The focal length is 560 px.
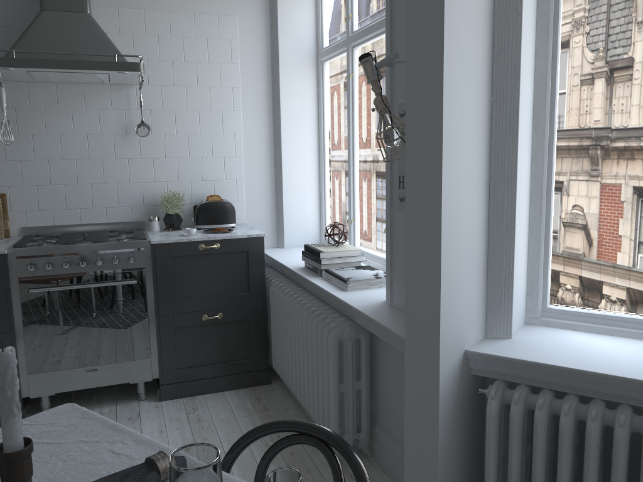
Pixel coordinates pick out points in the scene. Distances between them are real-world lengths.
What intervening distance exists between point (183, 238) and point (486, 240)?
2064mm

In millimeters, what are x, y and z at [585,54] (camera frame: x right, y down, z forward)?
(966, -684, 2038)

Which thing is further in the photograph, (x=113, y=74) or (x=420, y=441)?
(x=113, y=74)

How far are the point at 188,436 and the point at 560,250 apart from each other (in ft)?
7.12

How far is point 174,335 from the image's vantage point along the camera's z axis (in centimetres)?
352

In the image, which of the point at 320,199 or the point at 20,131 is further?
the point at 320,199

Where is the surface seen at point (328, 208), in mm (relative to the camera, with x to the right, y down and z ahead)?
(50, -252, 4262)

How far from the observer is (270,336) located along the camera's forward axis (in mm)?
3788

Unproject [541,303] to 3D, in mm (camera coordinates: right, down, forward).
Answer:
(876, 249, 2215)

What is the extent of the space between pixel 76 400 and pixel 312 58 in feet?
9.43

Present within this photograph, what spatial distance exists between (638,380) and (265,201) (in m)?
3.01

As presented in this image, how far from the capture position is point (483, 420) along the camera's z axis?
7.01 feet

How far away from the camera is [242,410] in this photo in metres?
3.39

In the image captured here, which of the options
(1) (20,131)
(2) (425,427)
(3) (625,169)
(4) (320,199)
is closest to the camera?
(2) (425,427)

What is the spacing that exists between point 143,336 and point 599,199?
266 cm

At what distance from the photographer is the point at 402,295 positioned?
2.46m

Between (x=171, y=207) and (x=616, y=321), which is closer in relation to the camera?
(x=616, y=321)

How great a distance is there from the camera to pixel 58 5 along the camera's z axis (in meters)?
3.33

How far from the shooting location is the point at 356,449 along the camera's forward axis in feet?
8.91

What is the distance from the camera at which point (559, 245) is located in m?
2.18

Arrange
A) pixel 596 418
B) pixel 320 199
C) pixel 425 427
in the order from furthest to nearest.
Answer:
pixel 320 199 > pixel 425 427 > pixel 596 418

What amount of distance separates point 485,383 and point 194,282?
2025 mm

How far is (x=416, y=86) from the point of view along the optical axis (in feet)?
5.71
